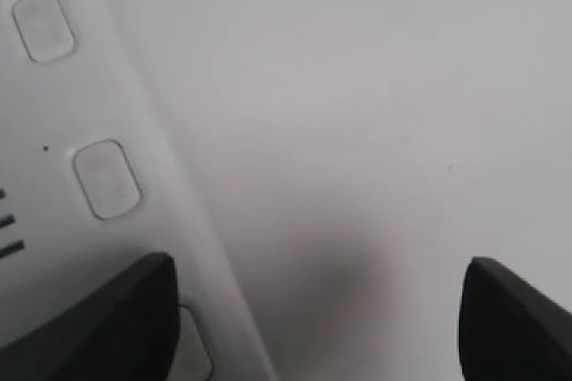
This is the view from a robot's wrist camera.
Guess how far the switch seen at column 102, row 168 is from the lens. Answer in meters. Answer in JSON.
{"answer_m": 0.132}
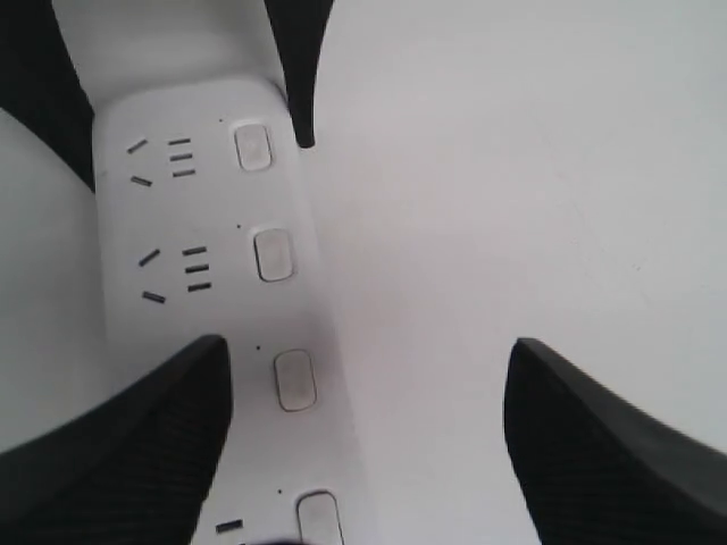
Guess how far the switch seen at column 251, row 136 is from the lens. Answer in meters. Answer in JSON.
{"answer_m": 0.200}
